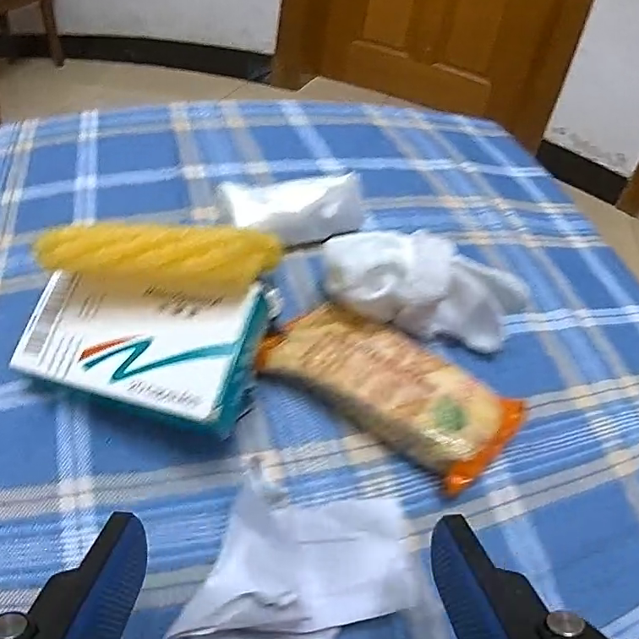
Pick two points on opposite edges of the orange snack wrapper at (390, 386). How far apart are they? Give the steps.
Physical span ≈ 9.4 cm
Edge pixels: (290, 322), (498, 456)
Span in pixels = √((498 - 290)² + (456 - 322)²) = 247 px
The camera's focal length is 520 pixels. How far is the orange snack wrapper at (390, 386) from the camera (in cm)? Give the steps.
Depth = focal length × physical span / span in pixels = 520 × 9.4 / 247 = 19.8 cm
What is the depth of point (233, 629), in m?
0.125
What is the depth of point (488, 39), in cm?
144.7
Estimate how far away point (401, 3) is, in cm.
146.1
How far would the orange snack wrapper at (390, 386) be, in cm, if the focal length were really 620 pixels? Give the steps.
Depth = focal length × physical span / span in pixels = 620 × 9.4 / 247 = 23.6 cm
